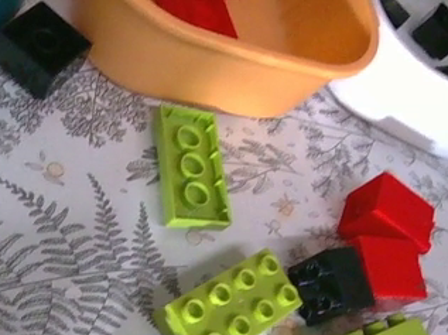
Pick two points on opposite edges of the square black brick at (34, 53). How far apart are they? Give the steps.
True size ≈ 3.6 cm
Opposite edges: (13, 77), (65, 21)
Size in the image = sqrt((65 - 13)^2 + (77 - 21)^2) = 76 px
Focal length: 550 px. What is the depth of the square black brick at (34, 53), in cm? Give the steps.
Distance from the camera = focal length * true size / size in the image = 550 * 3.6 / 76 = 26.1 cm
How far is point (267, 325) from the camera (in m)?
0.245
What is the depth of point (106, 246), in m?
0.248
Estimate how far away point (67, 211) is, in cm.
24.6
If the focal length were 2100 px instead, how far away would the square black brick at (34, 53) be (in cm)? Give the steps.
Distance from the camera = focal length * true size / size in the image = 2100 * 3.6 / 76 = 99.5 cm
